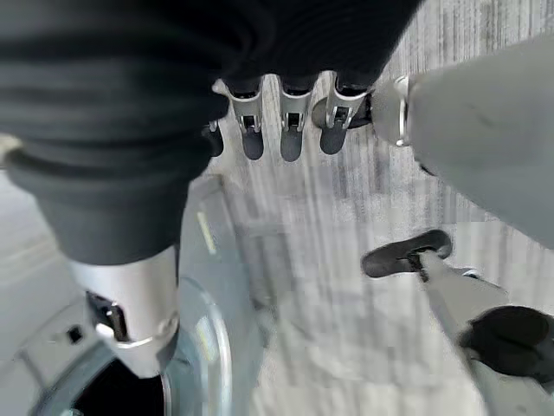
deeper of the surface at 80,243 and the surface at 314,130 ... the surface at 314,130
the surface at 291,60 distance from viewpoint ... 0.07 m
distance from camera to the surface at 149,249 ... 0.07 m
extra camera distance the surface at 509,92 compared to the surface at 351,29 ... 0.08 m
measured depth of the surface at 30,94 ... 0.04 m
